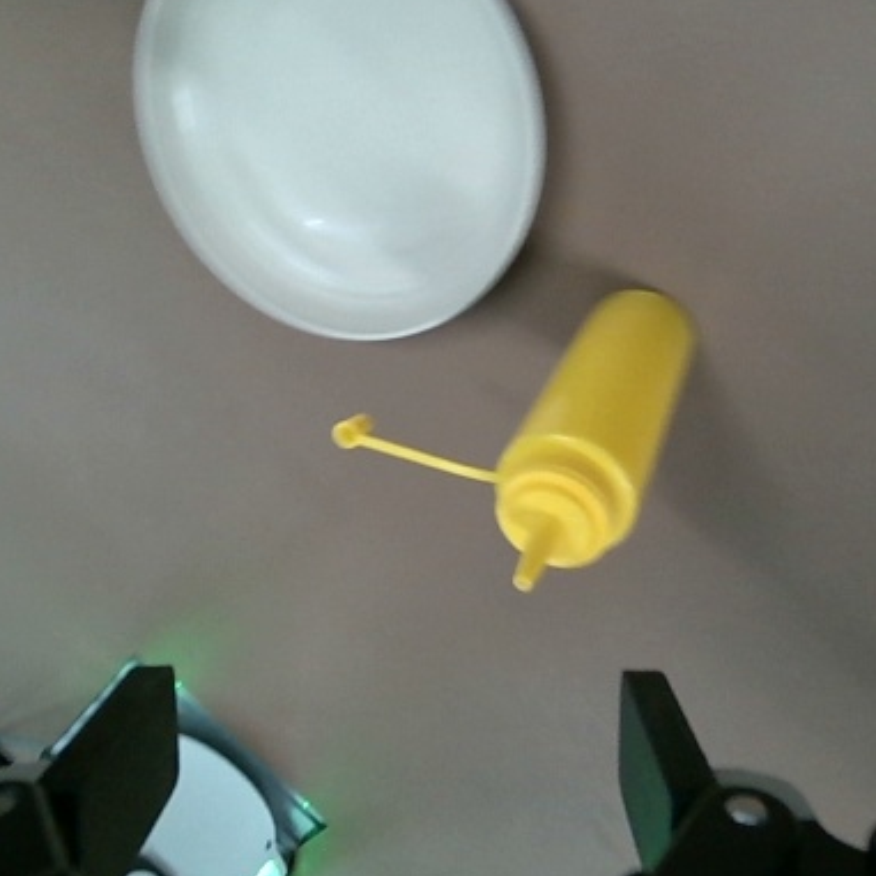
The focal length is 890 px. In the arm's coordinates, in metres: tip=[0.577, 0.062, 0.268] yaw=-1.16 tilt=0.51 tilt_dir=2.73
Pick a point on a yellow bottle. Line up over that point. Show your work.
Yellow bottle: pixel (594, 435)
Going straight down, the gripper lands at: (663, 259)
Gap right in the picture ≈ 0.001 m
Gap up in the picture ≈ -0.021 m
Picture right, in the arm's axes = (cos(yaw), sin(yaw)) = (cos(-1.16), sin(-1.16)) = (0.399, -0.917)
Picture up, in the arm's axes = (-sin(yaw), cos(yaw)) = (0.917, 0.399)
Move = gap right × picture right + gap up × picture up = 0.001 × (0.399, -0.917) + (-0.021) × (0.917, 0.399) = (-0.019, -0.009) m
New position = tip + move = (0.577, 0.062) + (-0.019, -0.009) = (0.558, 0.053) m
Distance to move = √((-0.019)² + (-0.009)²) = 0.021 m
Lined up to begin with (within 0.02 m)? 0.021 ≥ 0.02, so no
